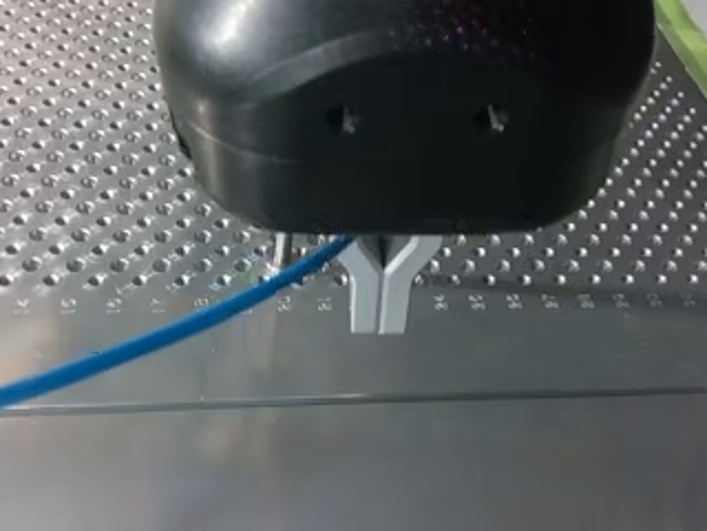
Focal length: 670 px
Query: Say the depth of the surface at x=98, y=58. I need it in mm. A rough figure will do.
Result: about 436 millimeters
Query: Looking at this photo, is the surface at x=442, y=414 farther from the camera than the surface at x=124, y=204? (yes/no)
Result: no
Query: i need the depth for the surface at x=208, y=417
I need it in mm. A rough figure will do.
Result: about 280 millimeters
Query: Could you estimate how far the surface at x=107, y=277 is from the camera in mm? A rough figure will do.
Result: about 321 millimeters
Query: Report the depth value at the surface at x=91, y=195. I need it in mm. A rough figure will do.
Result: about 355 millimeters
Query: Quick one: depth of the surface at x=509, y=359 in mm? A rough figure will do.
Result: about 325 millimeters
